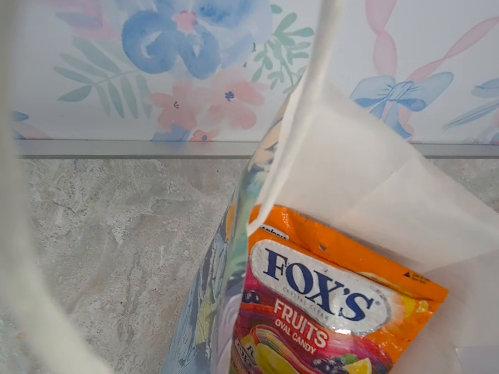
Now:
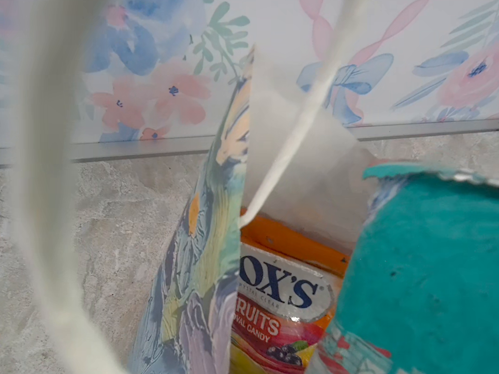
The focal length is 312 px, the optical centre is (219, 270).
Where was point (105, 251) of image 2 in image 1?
[151, 246]
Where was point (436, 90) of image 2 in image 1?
[493, 112]
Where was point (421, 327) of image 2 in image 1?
moved
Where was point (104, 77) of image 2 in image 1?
[166, 78]
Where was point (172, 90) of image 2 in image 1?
[228, 96]
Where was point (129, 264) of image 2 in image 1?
[173, 261]
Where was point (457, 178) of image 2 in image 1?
moved
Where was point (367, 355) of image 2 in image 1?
moved
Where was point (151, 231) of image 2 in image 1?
[196, 230]
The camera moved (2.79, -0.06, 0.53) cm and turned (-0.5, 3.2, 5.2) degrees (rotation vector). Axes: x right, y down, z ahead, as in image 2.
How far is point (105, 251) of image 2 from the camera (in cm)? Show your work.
Match in image 1: (151, 246)
Lens distortion: small
Corrected for the turn = (151, 246) rotated by (0.5, -3.2, -5.2) degrees = (130, 250)
Shift in x = 130 - 105 = 25 px
Pixels from centre = 130 - 219 = -89 px
Depth = (focal length * move right - pixels from centre * move ahead) / shift = (312 * 2.79 - (-89) * 0.53) / 25 = (870.48 - (-47.17)) / 25 = 917.65 / 25 = 36.7 cm
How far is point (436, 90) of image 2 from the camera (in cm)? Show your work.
Match in image 1: (493, 112)
Lens distortion: small, but non-square pixels can throw off triangulation
Depth ~ 51.0 cm
